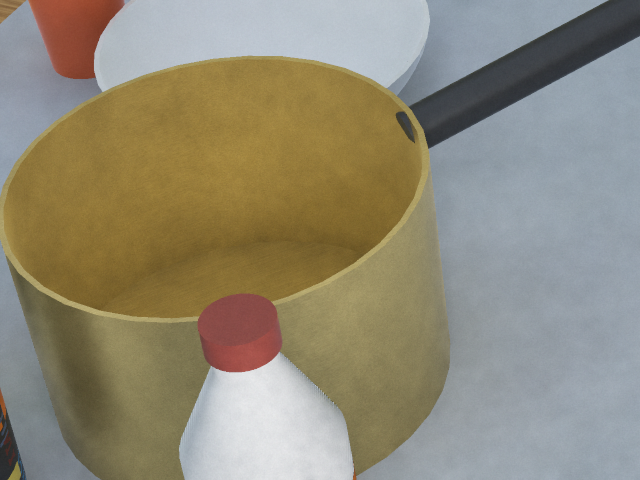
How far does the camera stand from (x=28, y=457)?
119.5cm

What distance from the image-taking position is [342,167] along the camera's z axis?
1246mm

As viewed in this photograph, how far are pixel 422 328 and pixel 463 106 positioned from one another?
0.11 m

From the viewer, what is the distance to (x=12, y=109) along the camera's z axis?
142.9cm

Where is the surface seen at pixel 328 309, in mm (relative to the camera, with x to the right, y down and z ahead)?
(4, 30, 1089)

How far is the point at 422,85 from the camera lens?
1390mm

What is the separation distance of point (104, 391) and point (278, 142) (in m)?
0.19

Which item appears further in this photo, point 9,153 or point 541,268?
point 9,153

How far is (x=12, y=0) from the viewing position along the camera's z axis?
2.87 meters

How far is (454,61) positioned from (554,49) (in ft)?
0.76

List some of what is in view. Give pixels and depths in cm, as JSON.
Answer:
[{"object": "pot", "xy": [256, 218], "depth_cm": 128.4}]

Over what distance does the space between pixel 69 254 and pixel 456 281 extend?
19.2 cm

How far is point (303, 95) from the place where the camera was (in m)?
1.23

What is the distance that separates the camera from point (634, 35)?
3.888 ft

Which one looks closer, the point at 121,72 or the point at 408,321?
the point at 408,321

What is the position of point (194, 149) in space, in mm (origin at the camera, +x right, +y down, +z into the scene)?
(-63, -45, 1257)

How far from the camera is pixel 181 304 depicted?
126.3 cm
